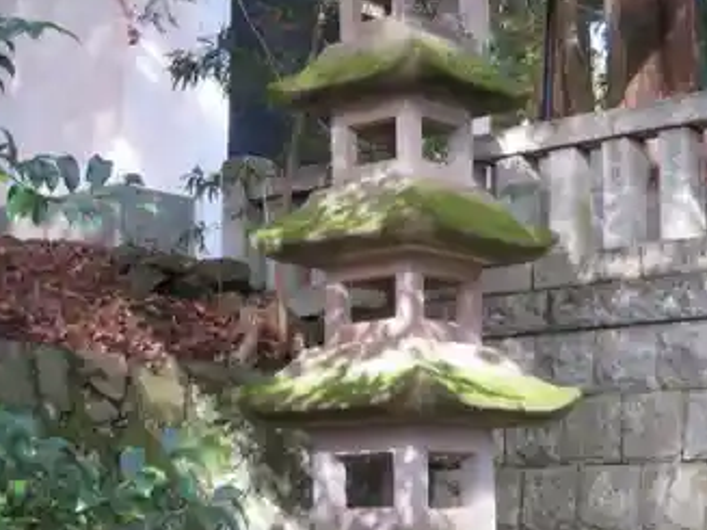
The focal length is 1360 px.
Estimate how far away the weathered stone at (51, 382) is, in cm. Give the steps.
Edge pixels: (52, 347), (53, 408)
Actual size ≈ 27.6 cm
Size in pixels = √((53 − 52)² + (408 − 347)²) = 61 px
Distance = focal length × actual size / size in pixels = 1360 × 27.6 / 61 = 615.3 cm
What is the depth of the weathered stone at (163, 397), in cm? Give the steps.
Edge pixels: (167, 363), (167, 424)
Actual size ≈ 29.1 cm
Size in pixels = 424 − 363 = 61 px
Distance = focal length × actual size / size in pixels = 1360 × 29.1 / 61 = 648.8 cm
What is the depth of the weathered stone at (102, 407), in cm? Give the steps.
Edge pixels: (84, 409), (119, 409)
Actual size ≈ 16.2 cm
Size in pixels = 119 − 84 = 35 px
Distance = focal length × actual size / size in pixels = 1360 × 16.2 / 35 = 629.5 cm
